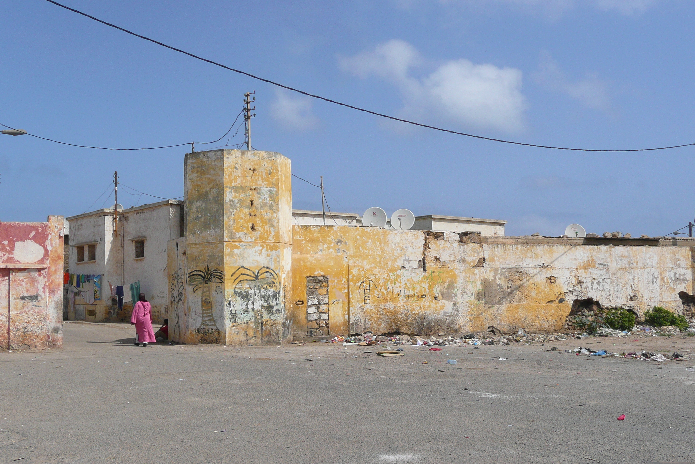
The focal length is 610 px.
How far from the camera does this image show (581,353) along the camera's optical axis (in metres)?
12.5

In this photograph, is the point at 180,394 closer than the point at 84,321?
Yes

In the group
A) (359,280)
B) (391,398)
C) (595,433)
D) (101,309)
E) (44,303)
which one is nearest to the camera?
(595,433)

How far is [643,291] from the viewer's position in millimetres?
17297

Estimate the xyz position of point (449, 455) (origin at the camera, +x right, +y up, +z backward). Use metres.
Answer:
(0.80, -1.76, -4.78)

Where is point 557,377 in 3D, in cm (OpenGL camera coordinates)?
(310, -216, -898)

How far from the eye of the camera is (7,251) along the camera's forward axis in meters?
12.3

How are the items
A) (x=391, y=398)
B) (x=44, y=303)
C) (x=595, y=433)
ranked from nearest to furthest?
(x=595, y=433)
(x=391, y=398)
(x=44, y=303)

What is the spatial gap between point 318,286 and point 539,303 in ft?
19.9

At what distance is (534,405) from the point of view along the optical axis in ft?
22.2

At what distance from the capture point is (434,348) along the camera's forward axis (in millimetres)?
13219

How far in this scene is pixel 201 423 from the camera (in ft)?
19.3

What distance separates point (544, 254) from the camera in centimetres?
1636

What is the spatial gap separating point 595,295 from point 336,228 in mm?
7608

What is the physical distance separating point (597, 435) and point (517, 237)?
36.8 ft

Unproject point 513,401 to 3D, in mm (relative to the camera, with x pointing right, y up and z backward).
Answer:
(1896, -1943, -6945)

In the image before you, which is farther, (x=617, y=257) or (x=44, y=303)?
(x=617, y=257)

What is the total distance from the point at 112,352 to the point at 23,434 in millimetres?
7338

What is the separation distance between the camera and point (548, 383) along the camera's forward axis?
332 inches

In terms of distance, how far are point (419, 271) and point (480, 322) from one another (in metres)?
2.15

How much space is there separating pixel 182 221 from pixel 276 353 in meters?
13.2

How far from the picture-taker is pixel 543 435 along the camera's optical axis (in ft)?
17.7

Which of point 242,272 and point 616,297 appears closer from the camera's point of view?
point 242,272
